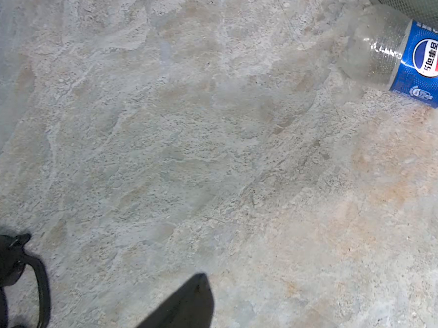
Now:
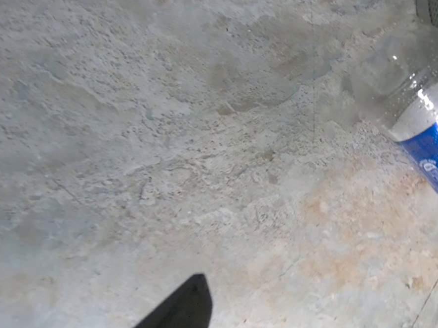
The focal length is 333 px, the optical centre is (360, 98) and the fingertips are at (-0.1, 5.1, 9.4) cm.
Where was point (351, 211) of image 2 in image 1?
[387, 152]
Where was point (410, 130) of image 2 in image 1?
[392, 77]
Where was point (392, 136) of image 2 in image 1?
[389, 89]
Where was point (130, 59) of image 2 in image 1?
[212, 129]
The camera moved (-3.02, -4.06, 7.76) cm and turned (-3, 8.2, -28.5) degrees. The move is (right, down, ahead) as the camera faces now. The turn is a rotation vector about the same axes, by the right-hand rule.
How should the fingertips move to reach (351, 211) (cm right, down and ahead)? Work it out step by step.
In image 1: (387, 152)
Lens distortion: small
Without the rotation = (387, 152) rotated by (3, -8.2, 28.5) degrees = (316, 130)
Parallax in y = 130 - 211 = -81 px
Pixels from centre = 130 - 98 = 32 px
Depth = (focal length * move down - pixels from centre * move ahead) / parallax = (333 * (-4.06) - 32 * 7.76) / (-81) = (-1351.98 - 248.32) / (-81) = -1600.3 / (-81) = 19.8 cm
Right of the camera ≈ -0.6 cm
Down from the camera ≈ 6.3 cm
From the fingertips = (right, down, depth) - fingertips = (-0.6, 6.3, 19.8) - (-0.1, 5.1, 9.4) = (-0.5, 1.2, 10.4) cm
Between the fingers? no
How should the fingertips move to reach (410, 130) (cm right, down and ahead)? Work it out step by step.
In image 1: (392, 77)
Lens distortion: small
Without the rotation = (392, 77) rotated by (3, -8.2, 28.5) degrees = (357, 66)
Parallax in y = 66 - 130 = -64 px
Pixels from centre = 66 - 98 = -32 px
Depth = (focal length * move down - pixels from centre * move ahead) / parallax = (333 * (-4.06) - (-32) * 7.76) / (-64) = (-1351.98 - (-248.32)) / (-64) = -1103.66 / (-64) = 17.2 cm
Right of the camera = (x - centre x) * depth / focal length = (410 - 360) * 17.2 / 333 = 2.6 cm
Down from the camera = (y - centre y) * depth / focal length = (130 - 98) * 17.2 / 333 = 1.7 cm
From the fingertips = (right, down, depth) - fingertips = (2.6, 1.7, 17.2) - (-0.1, 5.1, 9.4) = (2.7, -3.4, 7.8) cm
Between the fingers? no
